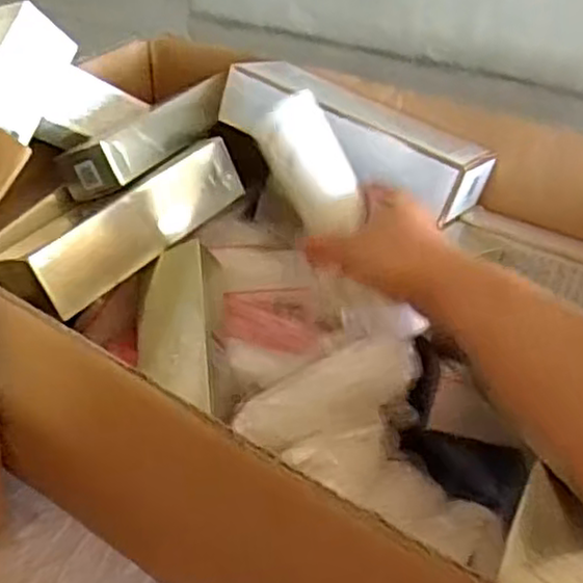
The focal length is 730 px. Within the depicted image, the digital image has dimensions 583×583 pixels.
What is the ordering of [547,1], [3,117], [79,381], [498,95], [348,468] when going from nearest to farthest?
[79,381] < [348,468] < [3,117] < [547,1] < [498,95]

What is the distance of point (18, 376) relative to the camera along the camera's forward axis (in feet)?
1.40

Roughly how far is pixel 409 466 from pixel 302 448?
0.10 m

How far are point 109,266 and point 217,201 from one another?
11.7 cm

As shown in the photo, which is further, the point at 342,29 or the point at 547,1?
the point at 342,29

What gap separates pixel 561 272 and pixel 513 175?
0.09 meters

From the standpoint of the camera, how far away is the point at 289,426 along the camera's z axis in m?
0.44

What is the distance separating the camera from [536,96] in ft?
2.48

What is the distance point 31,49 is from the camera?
544 mm

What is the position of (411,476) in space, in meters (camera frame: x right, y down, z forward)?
(0.078, 0.121, 0.478)

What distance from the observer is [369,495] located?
44.1cm

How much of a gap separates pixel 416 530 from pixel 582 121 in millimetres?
485

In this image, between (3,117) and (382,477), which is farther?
(3,117)

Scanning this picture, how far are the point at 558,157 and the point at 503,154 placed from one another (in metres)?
0.04

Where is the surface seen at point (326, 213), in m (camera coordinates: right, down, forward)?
(0.023, -0.051, 0.483)

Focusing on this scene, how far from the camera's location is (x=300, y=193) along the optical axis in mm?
486

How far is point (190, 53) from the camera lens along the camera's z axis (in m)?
0.73

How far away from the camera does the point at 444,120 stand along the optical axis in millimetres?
593

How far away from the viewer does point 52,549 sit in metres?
0.52

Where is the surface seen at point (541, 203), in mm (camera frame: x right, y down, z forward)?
(194, -68, 579)

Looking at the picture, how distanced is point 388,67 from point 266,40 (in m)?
0.17

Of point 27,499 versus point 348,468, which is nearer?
point 348,468

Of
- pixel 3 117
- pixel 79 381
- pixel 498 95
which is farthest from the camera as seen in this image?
pixel 498 95
